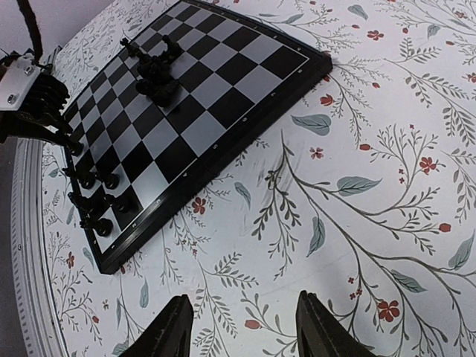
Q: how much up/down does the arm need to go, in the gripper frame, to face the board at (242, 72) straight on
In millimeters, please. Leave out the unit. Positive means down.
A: -80
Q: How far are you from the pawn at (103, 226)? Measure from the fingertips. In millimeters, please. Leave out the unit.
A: 169
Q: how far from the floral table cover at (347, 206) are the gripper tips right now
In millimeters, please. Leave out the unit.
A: 107
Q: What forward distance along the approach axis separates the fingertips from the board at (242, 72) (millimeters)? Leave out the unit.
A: 175
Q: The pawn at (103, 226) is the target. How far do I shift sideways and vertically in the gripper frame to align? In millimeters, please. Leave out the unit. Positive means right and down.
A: -125, 42
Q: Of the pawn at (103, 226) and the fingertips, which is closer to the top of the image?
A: the pawn at (103, 226)
